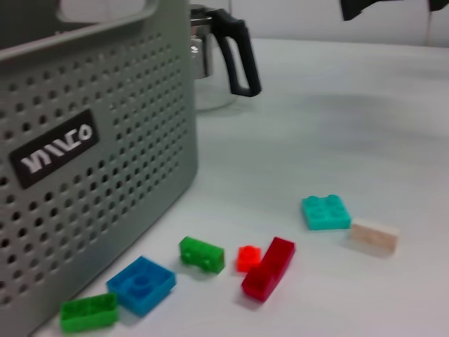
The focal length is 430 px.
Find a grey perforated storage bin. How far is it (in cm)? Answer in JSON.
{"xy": [99, 154], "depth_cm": 26.2}
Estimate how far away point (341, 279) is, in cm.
28.2
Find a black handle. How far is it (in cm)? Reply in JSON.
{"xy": [225, 26], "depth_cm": 50.1}
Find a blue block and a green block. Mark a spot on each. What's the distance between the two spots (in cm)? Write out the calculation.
Blue block: at (144, 283), depth ≈ 27.7 cm
Green block: at (198, 253), depth ≈ 29.0 cm
Offset across the image ≈ 3.9 cm
Depth offset = 29.0 - 27.7 = 1.3 cm
Distance = √(offset across the image² + depth offset²) = √(3.9² + 1.3²) = 4.1 cm
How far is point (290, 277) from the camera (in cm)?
28.5
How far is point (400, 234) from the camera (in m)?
0.318
